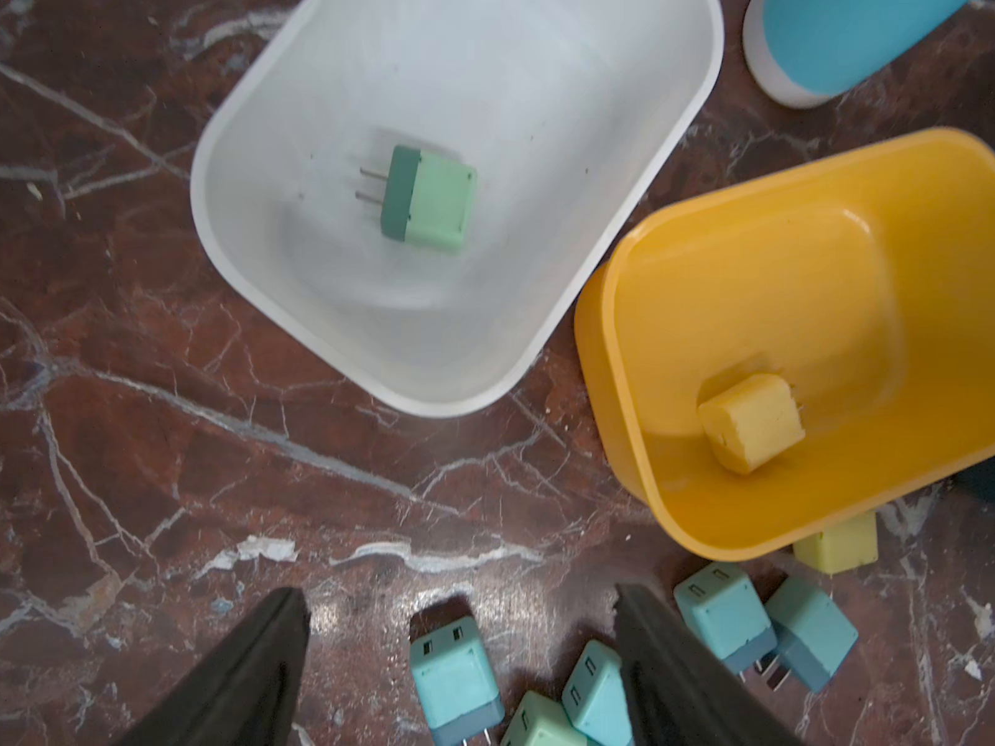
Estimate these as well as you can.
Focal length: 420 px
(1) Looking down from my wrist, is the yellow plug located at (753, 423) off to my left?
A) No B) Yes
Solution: A)
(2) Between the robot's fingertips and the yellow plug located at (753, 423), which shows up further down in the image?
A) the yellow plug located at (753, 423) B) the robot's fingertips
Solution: B)
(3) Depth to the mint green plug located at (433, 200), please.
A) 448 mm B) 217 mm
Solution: B)
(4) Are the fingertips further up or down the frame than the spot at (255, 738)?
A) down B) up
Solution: B)
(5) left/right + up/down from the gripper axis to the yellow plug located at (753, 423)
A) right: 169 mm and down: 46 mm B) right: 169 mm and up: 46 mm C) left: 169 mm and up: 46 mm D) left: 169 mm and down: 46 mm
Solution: A)
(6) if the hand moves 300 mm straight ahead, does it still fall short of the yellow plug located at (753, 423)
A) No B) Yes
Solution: A)
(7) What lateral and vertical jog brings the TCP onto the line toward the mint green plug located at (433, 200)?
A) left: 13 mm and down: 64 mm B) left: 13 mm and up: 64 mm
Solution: B)
